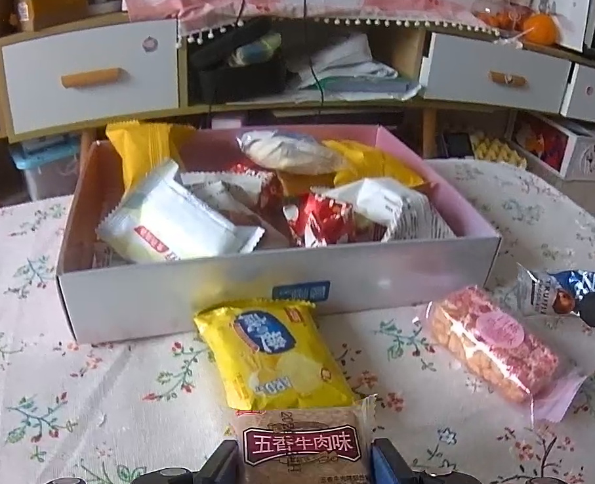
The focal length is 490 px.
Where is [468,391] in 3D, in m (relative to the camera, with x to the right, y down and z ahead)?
(0.087, 0.073, 0.229)

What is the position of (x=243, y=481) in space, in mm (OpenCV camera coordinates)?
(-15, 64, 122)

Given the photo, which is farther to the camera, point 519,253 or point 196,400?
point 519,253

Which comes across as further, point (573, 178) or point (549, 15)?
point (573, 178)

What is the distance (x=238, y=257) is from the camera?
23.8cm

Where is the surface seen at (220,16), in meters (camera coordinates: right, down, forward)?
(-0.154, -0.461, 0.910)

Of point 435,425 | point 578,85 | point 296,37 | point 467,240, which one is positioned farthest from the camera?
point 578,85

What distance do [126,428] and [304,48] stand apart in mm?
1032

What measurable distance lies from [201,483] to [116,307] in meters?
0.156

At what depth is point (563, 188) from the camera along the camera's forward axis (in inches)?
51.40

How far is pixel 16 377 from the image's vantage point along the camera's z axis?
22.4cm

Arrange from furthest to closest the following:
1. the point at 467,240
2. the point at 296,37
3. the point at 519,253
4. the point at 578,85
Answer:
the point at 578,85 → the point at 296,37 → the point at 519,253 → the point at 467,240

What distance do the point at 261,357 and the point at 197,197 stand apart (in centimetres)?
10.4

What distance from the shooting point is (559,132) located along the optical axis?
134.9 cm

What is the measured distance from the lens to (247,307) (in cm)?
24.2

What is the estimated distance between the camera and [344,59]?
108.3 cm

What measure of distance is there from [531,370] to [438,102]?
3.396 ft

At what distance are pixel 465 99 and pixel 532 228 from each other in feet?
2.791

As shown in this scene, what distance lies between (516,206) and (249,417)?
36.9cm

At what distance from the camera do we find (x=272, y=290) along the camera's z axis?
253mm

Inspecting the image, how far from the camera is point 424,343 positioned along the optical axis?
10.11 inches

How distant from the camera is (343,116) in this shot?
112.7 cm
